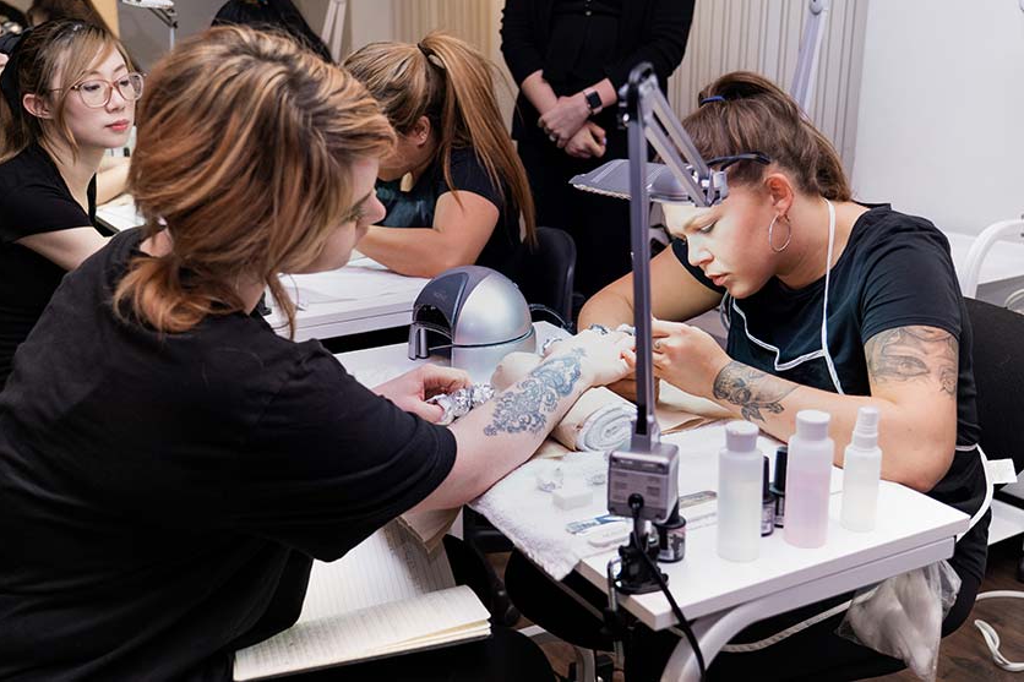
The clear plastic bottle at 740,494 is roughly 0.04m across.
The Euclidean distance from the white towel on table at 542,512 to the clear plastic bottle at 740,494 measures 0.25m.
At full length, the clear plastic bottle at 740,494 measures close to 0.15m.
